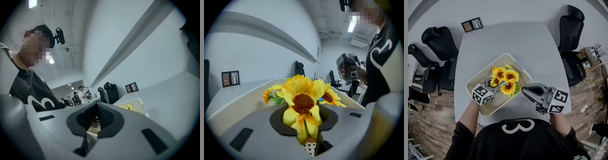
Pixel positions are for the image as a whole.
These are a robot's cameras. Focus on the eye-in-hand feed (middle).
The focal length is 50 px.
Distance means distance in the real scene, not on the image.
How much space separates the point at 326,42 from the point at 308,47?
2206mm

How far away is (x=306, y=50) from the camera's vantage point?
1130 millimetres

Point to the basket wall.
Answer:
(241, 100)

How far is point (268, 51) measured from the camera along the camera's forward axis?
51.1 centimetres

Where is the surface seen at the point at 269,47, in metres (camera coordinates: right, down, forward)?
(-0.472, -0.448, 0.509)

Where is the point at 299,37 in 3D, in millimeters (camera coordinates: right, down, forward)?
(-75, -831, 767)

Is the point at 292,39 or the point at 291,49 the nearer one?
the point at 292,39

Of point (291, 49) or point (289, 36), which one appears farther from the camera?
point (291, 49)

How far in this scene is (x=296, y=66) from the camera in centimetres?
94.4

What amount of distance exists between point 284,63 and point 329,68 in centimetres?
254.8

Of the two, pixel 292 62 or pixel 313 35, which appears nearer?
pixel 292 62

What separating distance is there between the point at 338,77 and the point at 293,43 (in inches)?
108.92

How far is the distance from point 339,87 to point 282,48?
3209mm

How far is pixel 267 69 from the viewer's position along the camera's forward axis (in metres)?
0.577

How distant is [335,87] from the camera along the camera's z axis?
2093mm

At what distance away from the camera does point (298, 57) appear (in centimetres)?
113.0

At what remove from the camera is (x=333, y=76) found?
2.339m

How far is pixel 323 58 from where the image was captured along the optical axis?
2.598 metres
